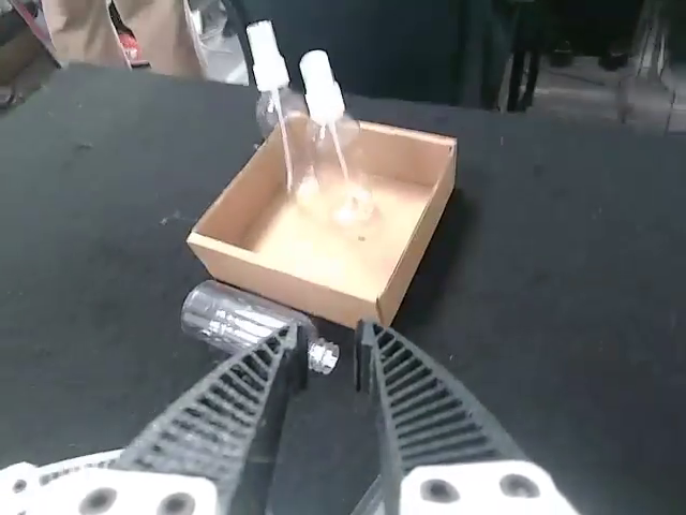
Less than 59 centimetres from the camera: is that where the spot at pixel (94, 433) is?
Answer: Yep.
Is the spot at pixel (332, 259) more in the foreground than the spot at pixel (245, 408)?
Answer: Nope.
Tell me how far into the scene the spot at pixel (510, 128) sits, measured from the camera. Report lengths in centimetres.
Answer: Around 41.2 centimetres.
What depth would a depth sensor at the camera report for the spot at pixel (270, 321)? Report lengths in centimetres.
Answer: Roughly 31.5 centimetres from the viewpoint.
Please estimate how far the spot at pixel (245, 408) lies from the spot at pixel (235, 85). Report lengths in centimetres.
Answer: 49.1 centimetres or so.
